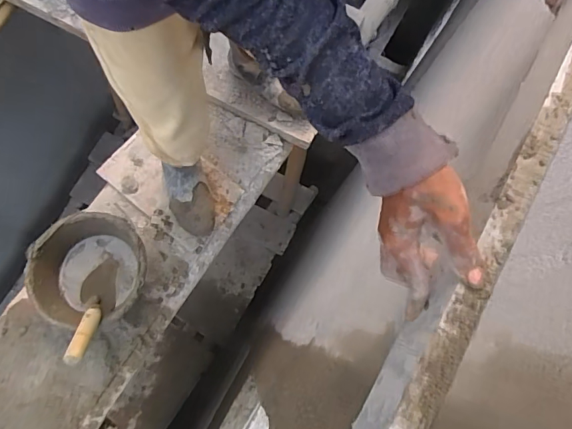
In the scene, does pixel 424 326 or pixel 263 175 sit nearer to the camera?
pixel 424 326

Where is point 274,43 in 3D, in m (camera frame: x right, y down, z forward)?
(-0.010, -0.128, 0.326)

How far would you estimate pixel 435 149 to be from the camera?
344mm

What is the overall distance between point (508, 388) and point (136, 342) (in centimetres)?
89.8

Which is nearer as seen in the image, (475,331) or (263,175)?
(475,331)

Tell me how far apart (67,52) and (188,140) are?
1.867 m

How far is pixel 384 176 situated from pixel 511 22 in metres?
0.758

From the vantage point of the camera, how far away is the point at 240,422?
1.893m

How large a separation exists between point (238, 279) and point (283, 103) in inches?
70.34

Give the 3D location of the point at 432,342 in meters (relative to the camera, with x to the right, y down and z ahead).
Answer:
(0.112, 0.098, 0.353)

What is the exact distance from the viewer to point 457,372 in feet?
1.136

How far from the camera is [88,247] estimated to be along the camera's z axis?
0.991 meters

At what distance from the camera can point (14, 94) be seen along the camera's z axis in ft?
6.118

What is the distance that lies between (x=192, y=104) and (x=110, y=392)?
71.2 centimetres

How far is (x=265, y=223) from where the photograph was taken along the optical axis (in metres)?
2.779

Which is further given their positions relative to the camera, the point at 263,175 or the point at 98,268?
the point at 263,175

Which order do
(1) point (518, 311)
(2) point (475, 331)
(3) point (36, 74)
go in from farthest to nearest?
1. (3) point (36, 74)
2. (2) point (475, 331)
3. (1) point (518, 311)

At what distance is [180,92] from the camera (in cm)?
59.6

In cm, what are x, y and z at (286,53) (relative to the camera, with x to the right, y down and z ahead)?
(0.0, -12.2, 33.0)

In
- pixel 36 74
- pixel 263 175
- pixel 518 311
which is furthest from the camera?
pixel 36 74

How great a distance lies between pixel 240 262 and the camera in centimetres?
274.9

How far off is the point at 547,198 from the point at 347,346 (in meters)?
0.402

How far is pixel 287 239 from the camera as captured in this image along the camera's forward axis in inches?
109.83
